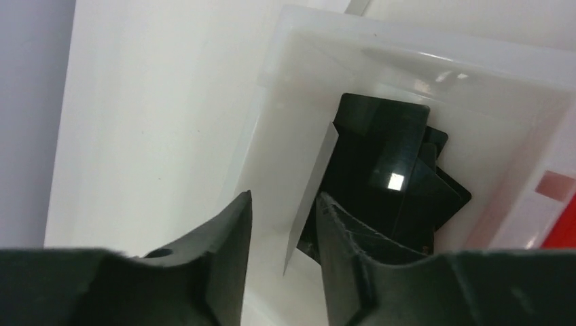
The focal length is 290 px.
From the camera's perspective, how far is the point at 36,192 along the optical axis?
503 mm

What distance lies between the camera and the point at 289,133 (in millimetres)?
161

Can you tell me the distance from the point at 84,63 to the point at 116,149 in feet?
0.509

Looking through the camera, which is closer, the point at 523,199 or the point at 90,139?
the point at 523,199

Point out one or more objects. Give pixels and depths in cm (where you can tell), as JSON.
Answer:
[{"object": "white bin", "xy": [285, 81], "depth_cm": 14.3}, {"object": "thin silver-grey card", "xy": [314, 189]}]

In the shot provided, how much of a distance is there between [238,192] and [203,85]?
0.164 metres

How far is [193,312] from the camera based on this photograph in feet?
0.196

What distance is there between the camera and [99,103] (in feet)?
1.272

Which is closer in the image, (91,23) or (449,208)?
(449,208)

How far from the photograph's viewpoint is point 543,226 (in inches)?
3.33

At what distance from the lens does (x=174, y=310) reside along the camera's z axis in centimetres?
5.4

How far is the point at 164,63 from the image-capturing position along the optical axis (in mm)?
308

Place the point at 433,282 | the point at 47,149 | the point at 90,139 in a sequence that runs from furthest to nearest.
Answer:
the point at 47,149, the point at 90,139, the point at 433,282

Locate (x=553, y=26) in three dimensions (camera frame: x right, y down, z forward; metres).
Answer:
(0.126, -0.065, 0.138)

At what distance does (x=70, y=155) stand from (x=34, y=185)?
0.429 feet

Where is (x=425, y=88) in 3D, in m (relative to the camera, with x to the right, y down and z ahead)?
(0.077, -0.042, 0.162)

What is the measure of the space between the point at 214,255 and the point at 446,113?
14.7 centimetres

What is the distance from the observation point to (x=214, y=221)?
103mm
